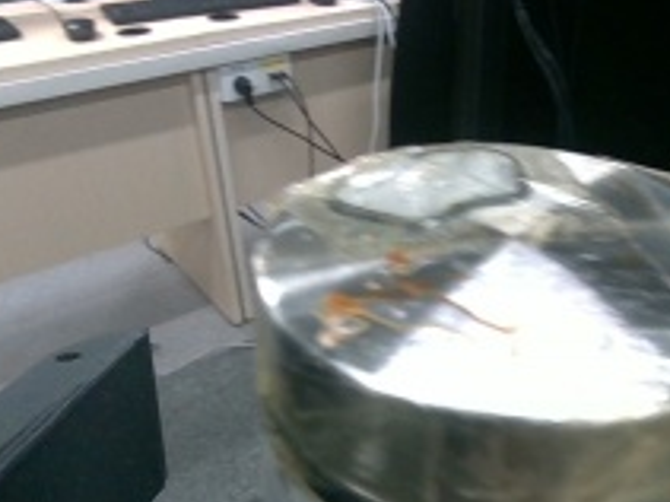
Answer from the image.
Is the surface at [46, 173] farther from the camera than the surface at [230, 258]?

no

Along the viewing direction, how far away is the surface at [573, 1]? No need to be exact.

1.1 meters

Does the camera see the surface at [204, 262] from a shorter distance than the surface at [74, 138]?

no

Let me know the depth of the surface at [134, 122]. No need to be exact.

1.5 meters

